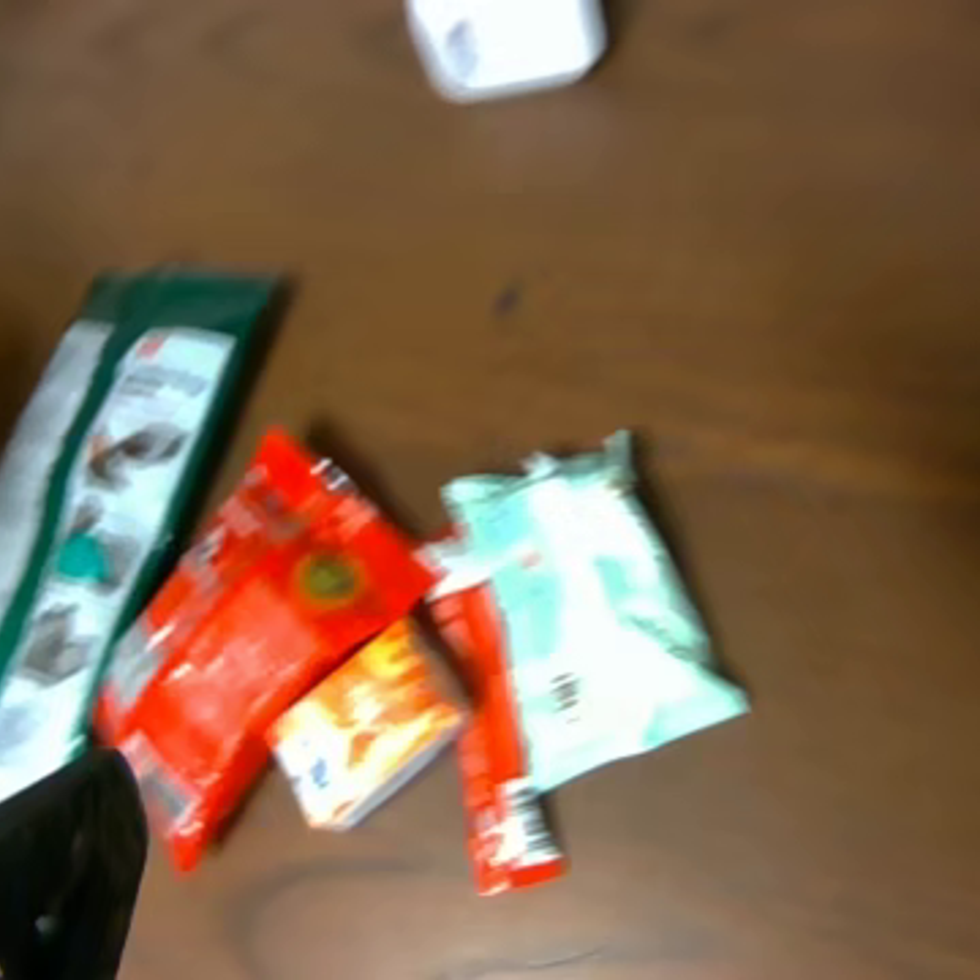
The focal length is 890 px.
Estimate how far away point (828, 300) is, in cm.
39.4
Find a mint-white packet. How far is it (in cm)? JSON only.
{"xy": [586, 613], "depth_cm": 34.9}
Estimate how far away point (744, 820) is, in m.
0.33
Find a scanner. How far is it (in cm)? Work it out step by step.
Location: (504, 42)
Edges: (417, 51), (608, 51)
Size in the image = 608 - 417 = 191 px
Physical size ~ 9.8 cm
Distance = focal length * physical size / size in the image = 890 * 9.8 / 191 = 45.7 cm
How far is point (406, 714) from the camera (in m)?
0.34
